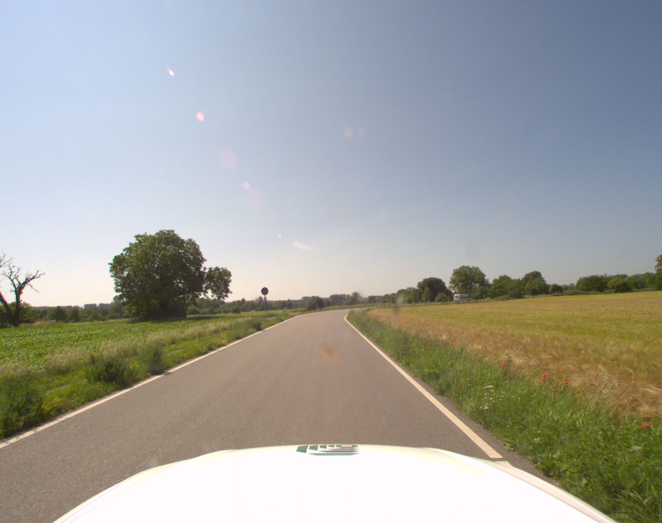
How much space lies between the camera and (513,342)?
9878 mm

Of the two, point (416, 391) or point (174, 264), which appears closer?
point (416, 391)

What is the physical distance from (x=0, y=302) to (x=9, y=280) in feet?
14.6

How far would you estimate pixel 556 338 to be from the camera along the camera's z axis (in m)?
11.3

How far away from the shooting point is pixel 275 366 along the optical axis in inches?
357

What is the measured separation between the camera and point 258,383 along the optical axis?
7031mm

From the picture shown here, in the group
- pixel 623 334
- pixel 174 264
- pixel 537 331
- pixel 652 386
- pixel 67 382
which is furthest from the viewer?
pixel 174 264

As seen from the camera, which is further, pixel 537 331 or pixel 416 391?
pixel 537 331

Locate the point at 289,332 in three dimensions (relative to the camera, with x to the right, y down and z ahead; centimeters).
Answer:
(-225, 375, 1956)

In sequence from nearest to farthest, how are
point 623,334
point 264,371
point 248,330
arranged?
point 264,371
point 623,334
point 248,330

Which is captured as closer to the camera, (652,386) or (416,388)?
(652,386)

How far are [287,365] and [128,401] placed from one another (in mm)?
3992

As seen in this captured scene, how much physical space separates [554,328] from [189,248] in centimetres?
5658

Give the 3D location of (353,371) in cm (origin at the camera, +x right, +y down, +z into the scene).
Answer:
(50, 246, 832)

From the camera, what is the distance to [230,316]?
53052mm

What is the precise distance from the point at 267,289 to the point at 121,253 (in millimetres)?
40669

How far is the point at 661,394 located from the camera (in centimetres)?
449

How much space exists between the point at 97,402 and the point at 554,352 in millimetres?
8592

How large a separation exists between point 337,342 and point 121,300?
5431 cm

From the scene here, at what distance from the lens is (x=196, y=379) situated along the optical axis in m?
7.60

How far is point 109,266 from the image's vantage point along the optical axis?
58202mm

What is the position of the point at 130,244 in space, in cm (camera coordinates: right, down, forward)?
(-3405, -265, 6336)

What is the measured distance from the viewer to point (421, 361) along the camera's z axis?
8149 mm
